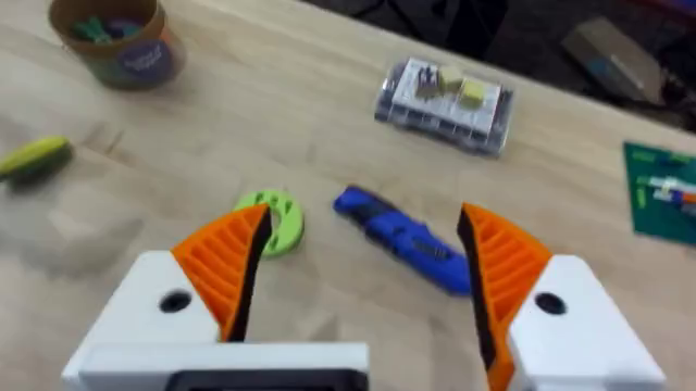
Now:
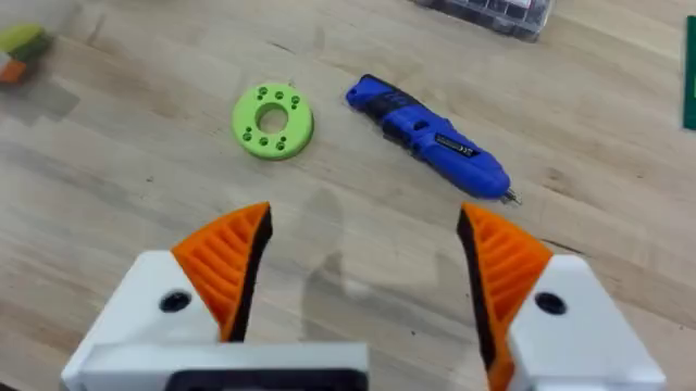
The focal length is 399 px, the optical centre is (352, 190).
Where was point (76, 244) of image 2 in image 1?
[63, 341]
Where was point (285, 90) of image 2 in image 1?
[280, 195]
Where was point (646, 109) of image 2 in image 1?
[599, 217]
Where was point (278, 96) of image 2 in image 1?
[274, 200]
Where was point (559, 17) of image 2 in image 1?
[516, 141]
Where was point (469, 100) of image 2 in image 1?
[443, 207]
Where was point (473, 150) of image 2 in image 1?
[447, 253]
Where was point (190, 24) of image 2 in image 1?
[199, 139]
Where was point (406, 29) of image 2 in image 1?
[386, 147]
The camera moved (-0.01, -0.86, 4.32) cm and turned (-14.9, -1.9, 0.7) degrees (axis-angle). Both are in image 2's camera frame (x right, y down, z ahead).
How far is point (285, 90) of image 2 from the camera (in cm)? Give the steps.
In image 1: (280, 195)
Lens distortion: small
With the camera's turn undone = (280, 195) rotated by (14.9, 1.9, -0.7) degrees = (291, 90)
Parallax in x = 291 - 285 = 6 px, too small to triangulate
Depth by eye ≈ 46.2 cm
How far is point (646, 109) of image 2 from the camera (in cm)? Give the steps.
In image 1: (599, 217)
Lens distortion: small
With the camera's turn undone = (599, 217) rotated by (14.9, 1.9, -0.7) degrees = (622, 108)
Parallax in x = 622 - 646 = -24 px
Pixels from centre = 622 - 352 = 270 px
Depth = (focal length · move right - pixels from centre · move ahead) / parallax = (399 · (-0.01) - 270 · 4.32) / (-24) = (-3.99 - 1166.4) / (-24) = -1170.39 / (-24) = 48.8 cm
